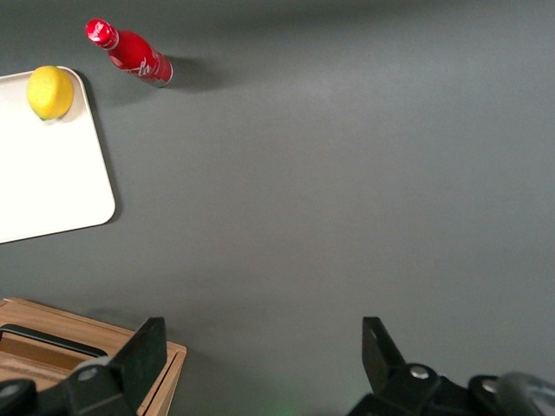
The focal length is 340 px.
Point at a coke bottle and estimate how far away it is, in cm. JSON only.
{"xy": [131, 52], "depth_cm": 43.3}
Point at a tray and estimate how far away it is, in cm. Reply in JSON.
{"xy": [52, 183], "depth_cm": 57.0}
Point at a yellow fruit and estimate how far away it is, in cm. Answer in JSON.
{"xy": [48, 92], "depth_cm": 50.5}
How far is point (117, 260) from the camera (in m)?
0.589
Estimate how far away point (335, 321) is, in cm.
61.1
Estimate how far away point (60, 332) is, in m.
0.508
